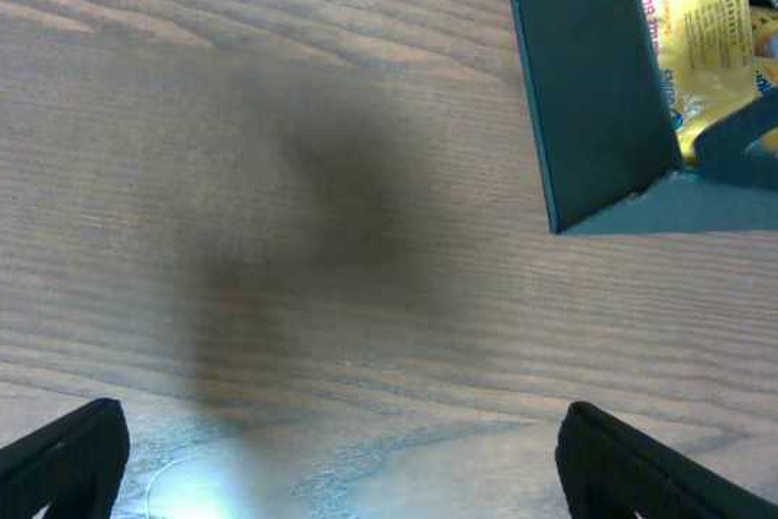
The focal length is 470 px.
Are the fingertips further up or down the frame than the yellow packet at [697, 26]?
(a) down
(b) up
(a) down
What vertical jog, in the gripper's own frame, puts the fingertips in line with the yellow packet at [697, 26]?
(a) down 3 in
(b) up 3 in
(b) up 3 in
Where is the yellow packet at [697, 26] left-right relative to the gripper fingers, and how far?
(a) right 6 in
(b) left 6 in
(a) right 6 in
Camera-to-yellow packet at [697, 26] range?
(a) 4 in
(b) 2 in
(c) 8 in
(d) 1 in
(c) 8 in
